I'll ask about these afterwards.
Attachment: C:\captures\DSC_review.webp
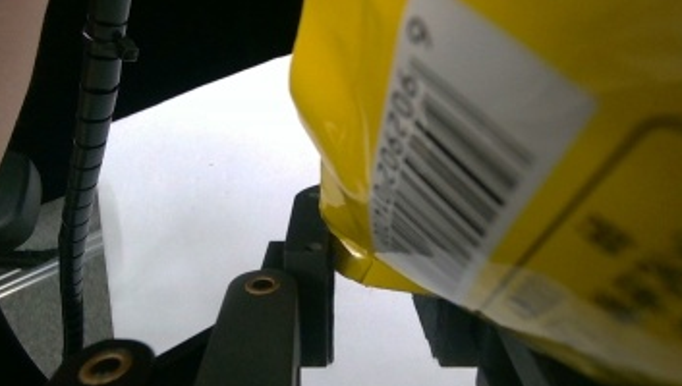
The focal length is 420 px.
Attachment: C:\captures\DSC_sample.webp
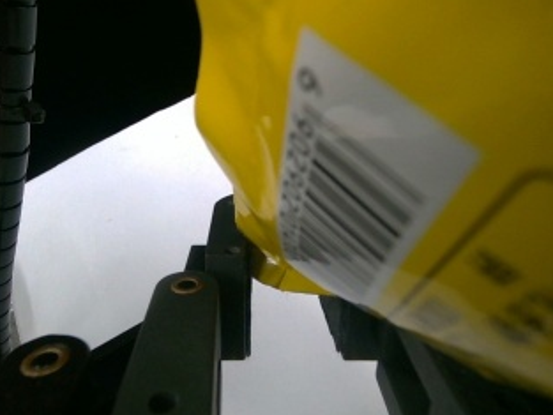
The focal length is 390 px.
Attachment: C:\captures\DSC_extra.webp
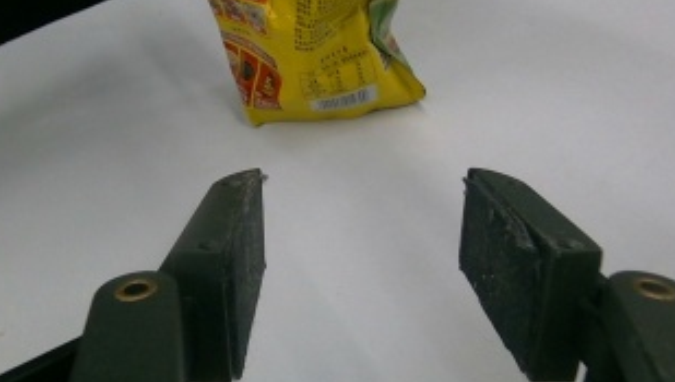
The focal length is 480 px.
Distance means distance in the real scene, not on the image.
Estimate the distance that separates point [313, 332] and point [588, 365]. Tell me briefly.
Looks like 0.125 m.
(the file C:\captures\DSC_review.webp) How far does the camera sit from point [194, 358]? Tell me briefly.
Around 0.069 m.
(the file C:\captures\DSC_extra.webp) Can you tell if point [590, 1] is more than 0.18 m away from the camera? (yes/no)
Yes.
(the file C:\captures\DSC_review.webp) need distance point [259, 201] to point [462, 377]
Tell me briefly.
About 0.162 m, straight-line.
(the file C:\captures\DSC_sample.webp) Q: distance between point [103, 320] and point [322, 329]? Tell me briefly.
~0.137 m
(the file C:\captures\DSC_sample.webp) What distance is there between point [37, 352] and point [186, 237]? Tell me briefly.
0.212 m
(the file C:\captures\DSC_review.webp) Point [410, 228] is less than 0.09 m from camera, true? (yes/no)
Yes.
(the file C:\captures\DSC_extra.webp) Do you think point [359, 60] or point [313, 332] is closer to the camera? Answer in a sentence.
The nearer one is point [313, 332].
